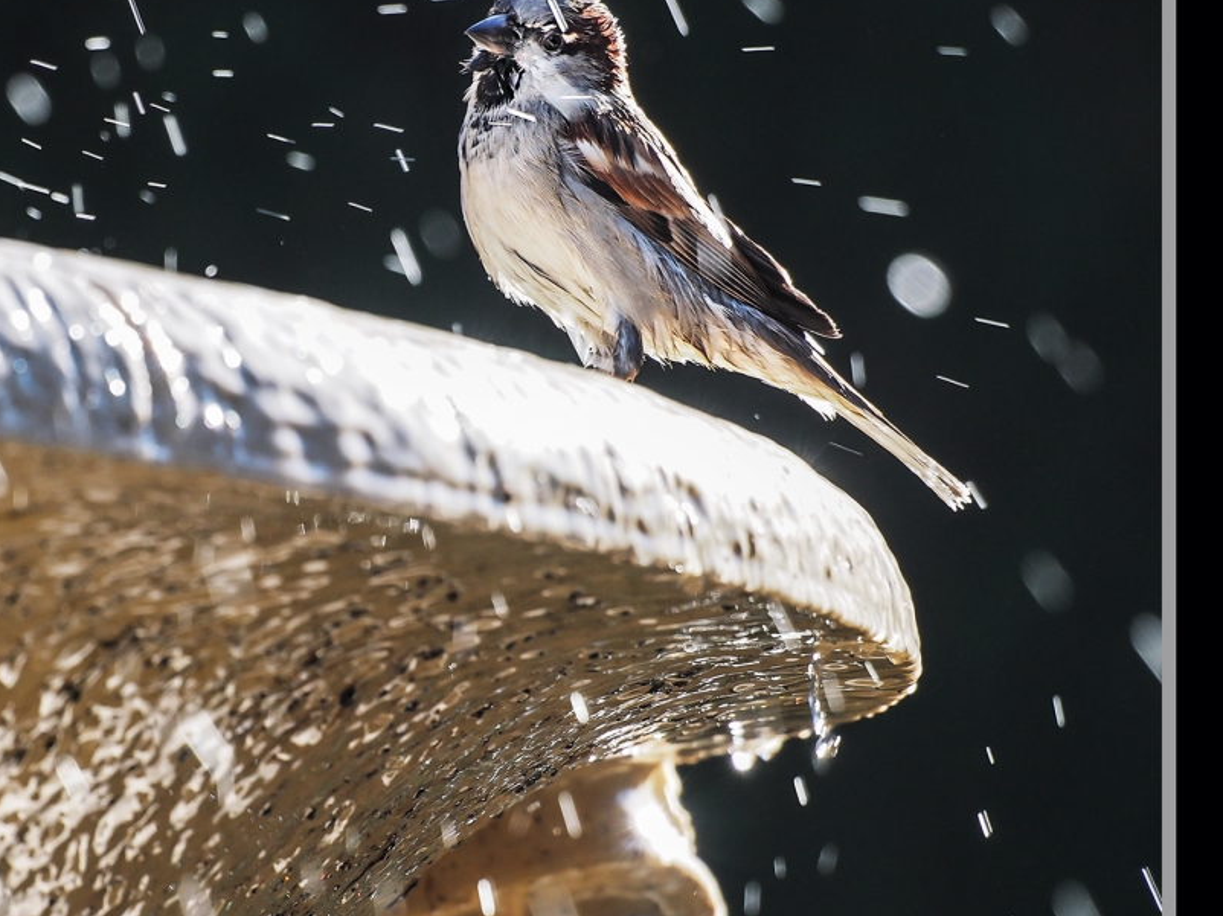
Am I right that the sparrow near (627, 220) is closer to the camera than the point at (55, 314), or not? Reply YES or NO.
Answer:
NO
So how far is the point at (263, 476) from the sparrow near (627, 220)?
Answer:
They're about 278 mm apart.
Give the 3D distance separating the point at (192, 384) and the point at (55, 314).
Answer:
roughly 16 mm
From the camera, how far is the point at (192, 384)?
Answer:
I'd estimate 283 mm.
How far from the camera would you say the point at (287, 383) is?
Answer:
About 288 mm from the camera.
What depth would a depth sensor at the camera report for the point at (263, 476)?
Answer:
Estimated at 285 mm.
